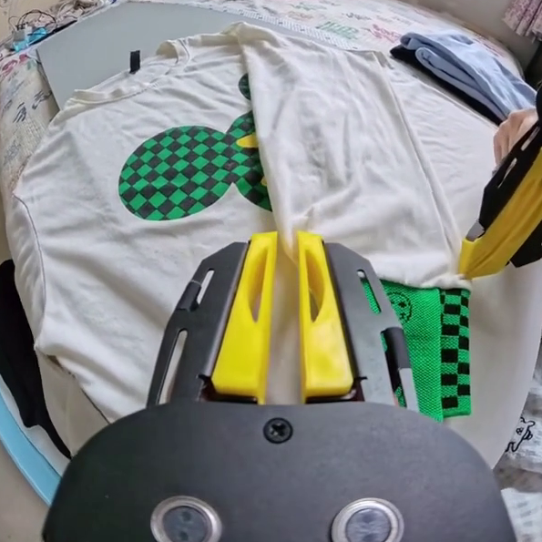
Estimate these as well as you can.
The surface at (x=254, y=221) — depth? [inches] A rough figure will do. ~12 in
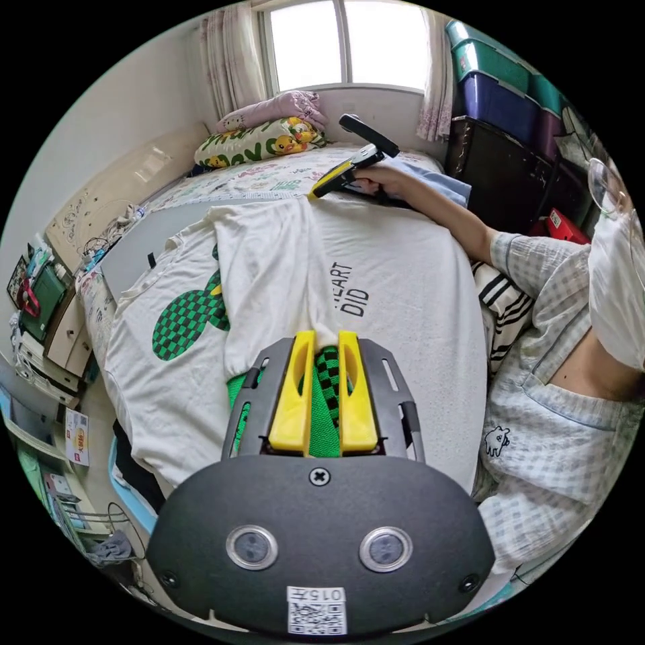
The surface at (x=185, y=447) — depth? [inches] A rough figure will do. ~9 in
